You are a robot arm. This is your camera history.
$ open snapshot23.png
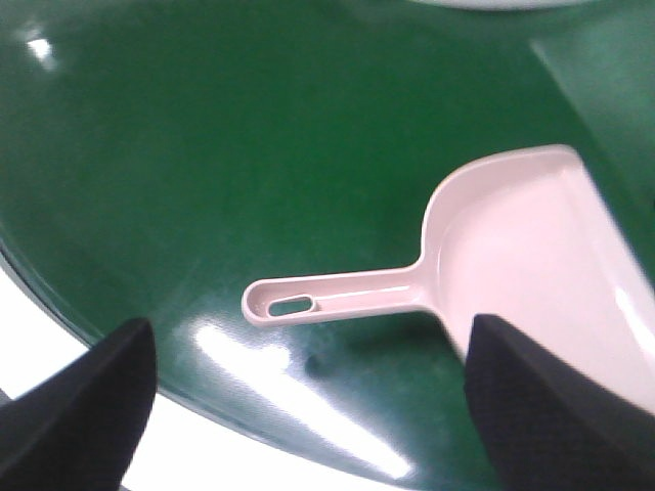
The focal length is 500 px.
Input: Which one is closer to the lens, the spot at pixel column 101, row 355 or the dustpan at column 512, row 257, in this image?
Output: the spot at pixel column 101, row 355
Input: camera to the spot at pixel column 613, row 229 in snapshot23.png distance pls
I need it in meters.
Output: 0.411m
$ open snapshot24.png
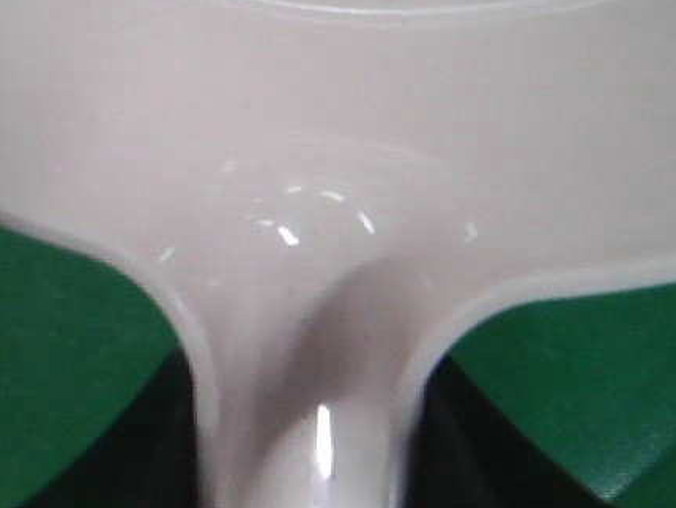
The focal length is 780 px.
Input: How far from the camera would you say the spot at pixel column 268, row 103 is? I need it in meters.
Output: 0.125m
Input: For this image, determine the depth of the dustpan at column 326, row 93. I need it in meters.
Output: 0.127m
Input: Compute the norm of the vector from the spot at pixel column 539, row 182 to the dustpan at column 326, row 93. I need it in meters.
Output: 0.038m
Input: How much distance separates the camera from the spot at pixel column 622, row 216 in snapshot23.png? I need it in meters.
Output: 0.418m
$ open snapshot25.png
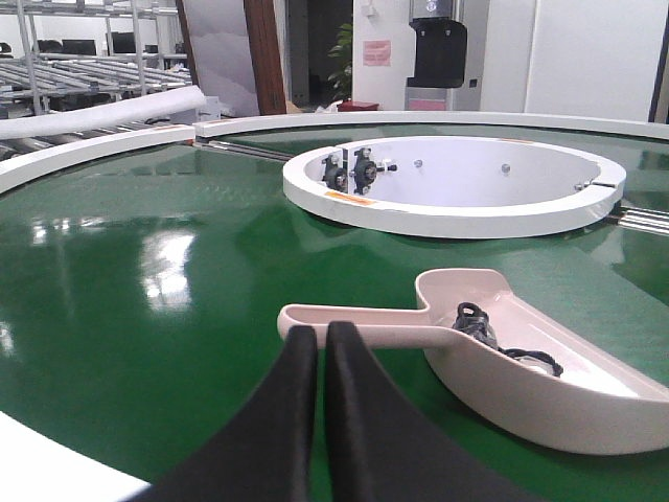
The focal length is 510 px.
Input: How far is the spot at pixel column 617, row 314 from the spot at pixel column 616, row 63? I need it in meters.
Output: 3.332m
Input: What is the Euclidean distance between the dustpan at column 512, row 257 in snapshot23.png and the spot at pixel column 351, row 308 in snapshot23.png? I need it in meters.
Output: 0.162m
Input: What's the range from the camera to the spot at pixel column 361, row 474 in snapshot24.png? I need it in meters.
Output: 0.083m
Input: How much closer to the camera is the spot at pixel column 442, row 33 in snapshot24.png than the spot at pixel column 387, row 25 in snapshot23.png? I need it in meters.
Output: 0.454m
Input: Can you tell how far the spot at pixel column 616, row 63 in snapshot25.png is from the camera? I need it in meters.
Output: 3.227m
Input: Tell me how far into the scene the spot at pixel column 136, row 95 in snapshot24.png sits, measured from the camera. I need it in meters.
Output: 0.116m
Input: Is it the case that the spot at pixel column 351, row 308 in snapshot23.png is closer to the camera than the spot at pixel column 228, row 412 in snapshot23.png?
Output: yes
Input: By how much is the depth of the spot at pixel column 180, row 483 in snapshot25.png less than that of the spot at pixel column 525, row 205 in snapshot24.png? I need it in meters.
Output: 0.050m
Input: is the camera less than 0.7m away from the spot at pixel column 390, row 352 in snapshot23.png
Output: yes
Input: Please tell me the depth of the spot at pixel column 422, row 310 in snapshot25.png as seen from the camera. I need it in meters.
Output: 0.375m
